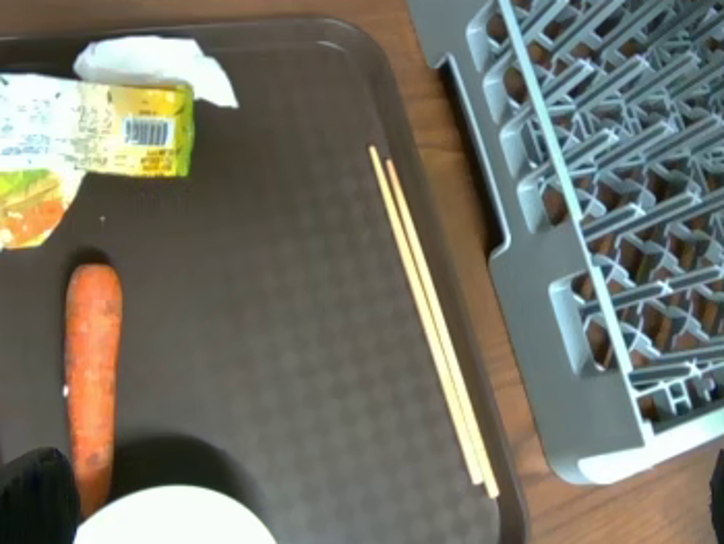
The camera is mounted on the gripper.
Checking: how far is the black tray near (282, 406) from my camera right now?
The black tray near (282, 406) sits about 412 millimeters away.
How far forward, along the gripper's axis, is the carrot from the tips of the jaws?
The carrot is 244 millimeters ahead.
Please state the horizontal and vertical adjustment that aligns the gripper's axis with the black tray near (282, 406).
Aligning the claw with the black tray near (282, 406) in the gripper's own frame takes 70 millimeters left and 200 millimeters down.
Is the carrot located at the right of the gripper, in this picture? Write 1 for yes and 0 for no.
0
